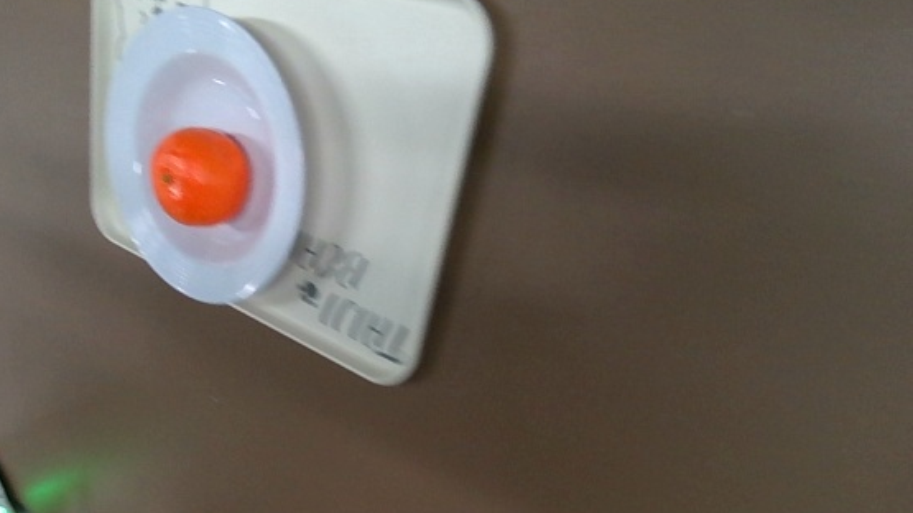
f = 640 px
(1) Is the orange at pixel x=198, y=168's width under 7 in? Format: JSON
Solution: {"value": true}
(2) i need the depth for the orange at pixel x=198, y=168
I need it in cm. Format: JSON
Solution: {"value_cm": 46.5}
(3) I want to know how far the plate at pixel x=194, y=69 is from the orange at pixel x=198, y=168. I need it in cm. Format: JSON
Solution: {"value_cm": 10.4}
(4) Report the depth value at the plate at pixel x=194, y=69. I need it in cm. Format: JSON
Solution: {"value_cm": 51.1}
